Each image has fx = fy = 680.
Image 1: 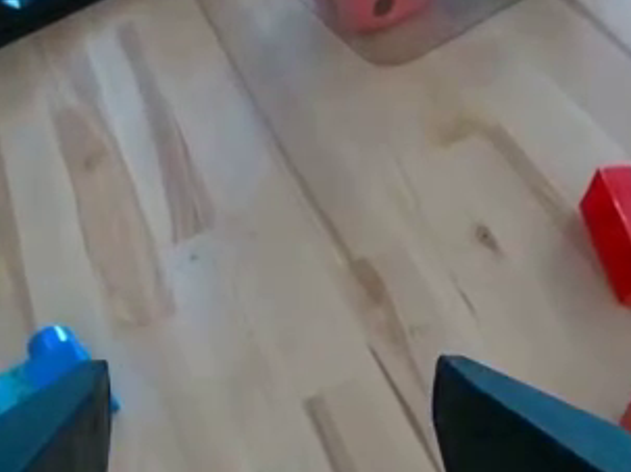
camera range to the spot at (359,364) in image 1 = 352 mm.
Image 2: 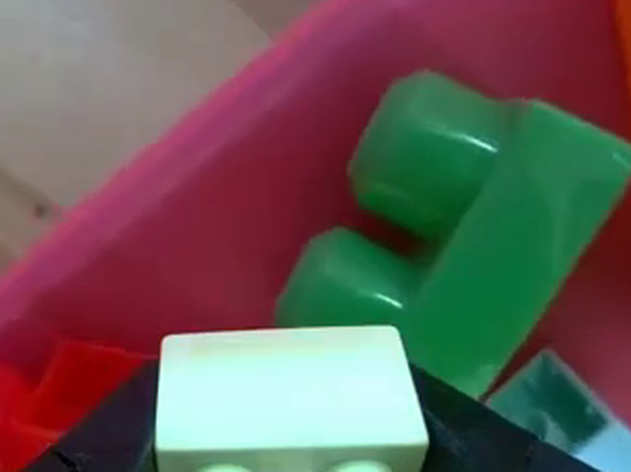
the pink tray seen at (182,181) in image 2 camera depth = 143 mm.
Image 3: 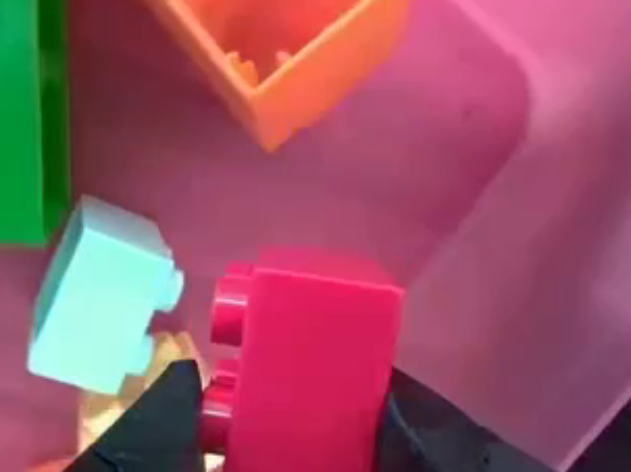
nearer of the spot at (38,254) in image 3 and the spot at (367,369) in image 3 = The spot at (367,369) in image 3.
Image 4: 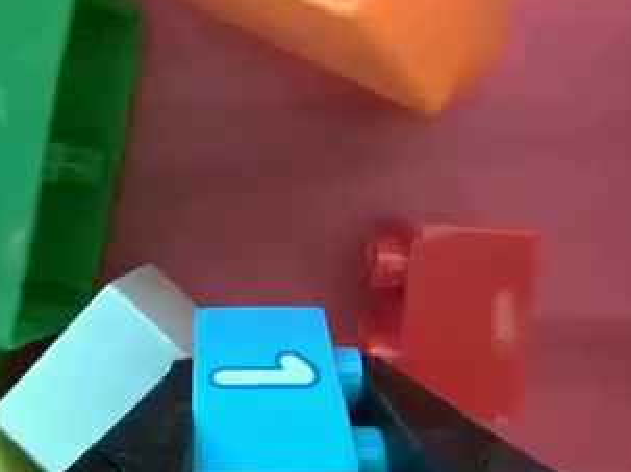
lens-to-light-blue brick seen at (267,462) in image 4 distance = 78 mm.
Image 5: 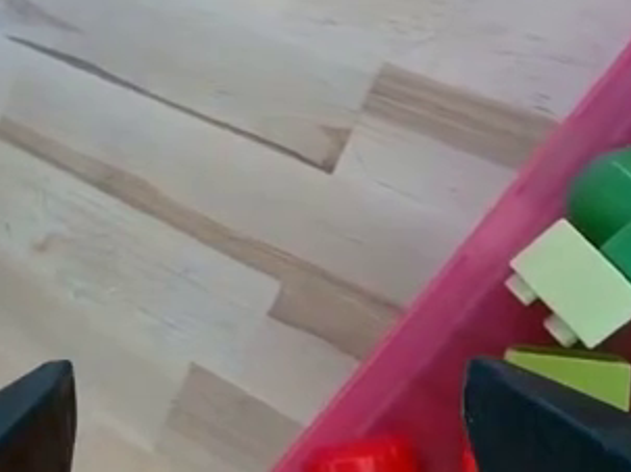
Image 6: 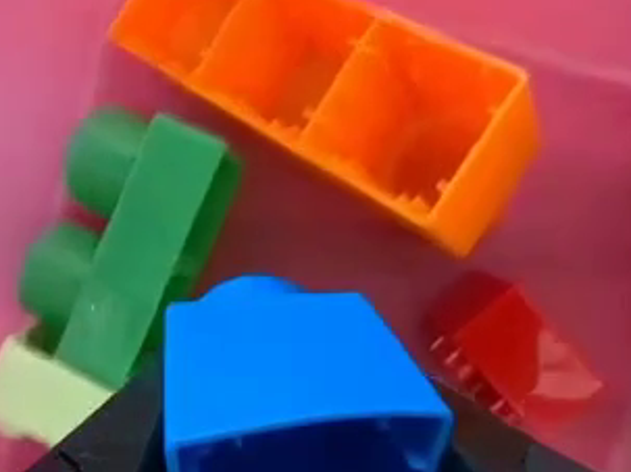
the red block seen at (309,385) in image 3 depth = 89 mm.
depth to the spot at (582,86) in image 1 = 435 mm.
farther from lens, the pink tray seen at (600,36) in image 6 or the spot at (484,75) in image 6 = The pink tray seen at (600,36) in image 6.
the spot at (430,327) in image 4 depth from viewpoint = 110 mm.
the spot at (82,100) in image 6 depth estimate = 184 mm.
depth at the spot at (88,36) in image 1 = 554 mm.
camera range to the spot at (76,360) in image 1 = 343 mm.
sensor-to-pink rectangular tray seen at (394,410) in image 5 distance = 237 mm.
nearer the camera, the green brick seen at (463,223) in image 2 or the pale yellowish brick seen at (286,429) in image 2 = The pale yellowish brick.
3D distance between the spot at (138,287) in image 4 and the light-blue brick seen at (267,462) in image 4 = 49 mm.
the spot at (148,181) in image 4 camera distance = 137 mm.
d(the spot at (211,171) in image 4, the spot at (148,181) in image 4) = 13 mm.
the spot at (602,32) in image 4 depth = 139 mm.
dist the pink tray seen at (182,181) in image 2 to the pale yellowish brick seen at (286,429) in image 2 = 78 mm.
